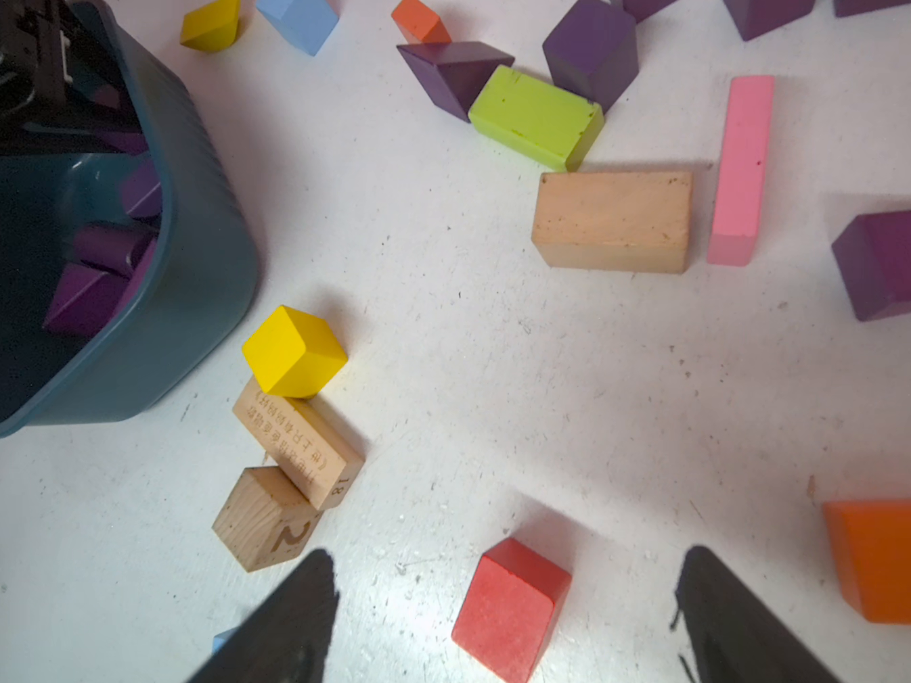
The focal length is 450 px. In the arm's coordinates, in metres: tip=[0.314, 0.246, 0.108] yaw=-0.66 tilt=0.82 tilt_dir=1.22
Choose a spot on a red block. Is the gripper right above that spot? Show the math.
Red block: at (516, 594)
Going straight down, the gripper lands at: (584, 524)
Gap right in the picture ≈ -0.021 m
Gap up in the picture ≈ -0.019 m
Picture right, in the arm's axes = (cos(yaw), sin(yaw)) = (cos(-0.66), sin(-0.66)) = (0.790, -0.613)
Picture up, in the arm's axes = (-sin(yaw), cos(yaw)) = (0.613, 0.790)
Move = gap right × picture right + gap up × picture up = -0.021 × (0.790, -0.613) + (-0.019) × (0.613, 0.790) = (-0.028, -0.002) m
Goal = tip + move = (0.314, 0.246) + (-0.028, -0.002) = (0.286, 0.244) m
Distance to move = √((-0.028)² + (-0.002)²) = 0.028 m
Lined up (within 0.02 m)? 0.028 ≥ 0.02, so no
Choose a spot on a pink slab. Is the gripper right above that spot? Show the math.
Pink slab: at (742, 168)
Going straight down, the gripper lands at: (584, 524)
Gap right in the picture ≈ 0.069 m
Gap up in the picture ≈ 0.120 m
Picture right, in the arm's axes = (cos(yaw), sin(yaw)) = (cos(-0.66), sin(-0.66)) = (0.790, -0.613)
Picture up, in the arm's axes = (-sin(yaw), cos(yaw)) = (0.613, 0.790)
Move = gap right × picture right + gap up × picture up = 0.069 × (0.790, -0.613) + 0.120 × (0.613, 0.790) = (0.128, 0.053) m
Goal = tip + move = (0.314, 0.246) + (0.128, 0.053) = (0.442, 0.299) m
Distance to move = √(0.128² + 0.053²) = 0.139 m
Lined up (within 0.02 m)? 0.139 ≥ 0.02, so no
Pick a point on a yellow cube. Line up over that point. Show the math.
Yellow cube: at (295, 354)
Going straight down, the gripper lands at: (584, 524)
Gap right in the picture ≈ -0.130 m
Gap up in the picture ≈ 0.068 m
Picture right, in the arm's axes = (cos(yaw), sin(yaw)) = (cos(-0.66), sin(-0.66)) = (0.790, -0.613)
Picture up, in the arm's axes = (-sin(yaw), cos(yaw)) = (0.613, 0.790)
Move = gap right × picture right + gap up × picture up = -0.130 × (0.790, -0.613) + 0.068 × (0.613, 0.790) = (-0.061, 0.133) m
Goal = tip + move = (0.314, 0.246) + (-0.061, 0.133) = (0.253, 0.379) m
Distance to move = √((-0.061)² + 0.133²) = 0.146 m
Lined up already (within 0.02 m)? 0.146 ≥ 0.02, so no
